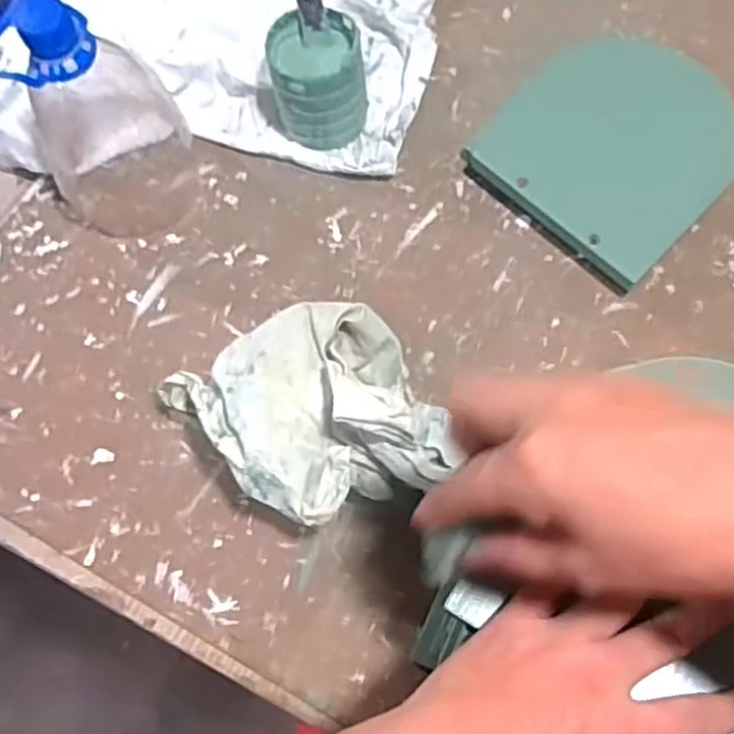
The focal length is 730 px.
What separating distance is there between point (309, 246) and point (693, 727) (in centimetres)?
40.6

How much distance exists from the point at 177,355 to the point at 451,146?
256 mm

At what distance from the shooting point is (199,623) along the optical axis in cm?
44.4

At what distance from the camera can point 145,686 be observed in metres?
1.287

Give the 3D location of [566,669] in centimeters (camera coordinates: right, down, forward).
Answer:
(7.7, 11.7, 26.3)

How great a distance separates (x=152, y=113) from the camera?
0.601 meters

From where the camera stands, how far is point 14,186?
1.947ft

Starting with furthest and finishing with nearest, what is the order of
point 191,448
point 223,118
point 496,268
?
point 223,118 > point 496,268 > point 191,448

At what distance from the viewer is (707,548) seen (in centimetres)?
20.6

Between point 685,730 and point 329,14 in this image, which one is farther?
point 329,14

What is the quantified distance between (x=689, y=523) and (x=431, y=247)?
0.368 metres

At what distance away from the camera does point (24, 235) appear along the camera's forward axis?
0.573m

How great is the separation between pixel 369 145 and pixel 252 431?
10.37 inches

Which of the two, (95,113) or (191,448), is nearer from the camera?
(191,448)

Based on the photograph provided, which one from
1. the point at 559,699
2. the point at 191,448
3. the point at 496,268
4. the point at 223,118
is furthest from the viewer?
the point at 223,118

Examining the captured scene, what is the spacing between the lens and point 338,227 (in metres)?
0.560

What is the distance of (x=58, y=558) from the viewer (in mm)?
470

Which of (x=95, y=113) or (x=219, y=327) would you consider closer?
(x=219, y=327)

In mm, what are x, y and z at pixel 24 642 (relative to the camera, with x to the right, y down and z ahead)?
(-612, 501, 1316)

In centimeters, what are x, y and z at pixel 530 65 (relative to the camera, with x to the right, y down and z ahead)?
(13.2, -23.2, 61.8)

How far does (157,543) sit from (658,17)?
56.5 cm

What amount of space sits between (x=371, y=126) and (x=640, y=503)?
0.440m

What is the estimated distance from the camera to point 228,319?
0.534 metres
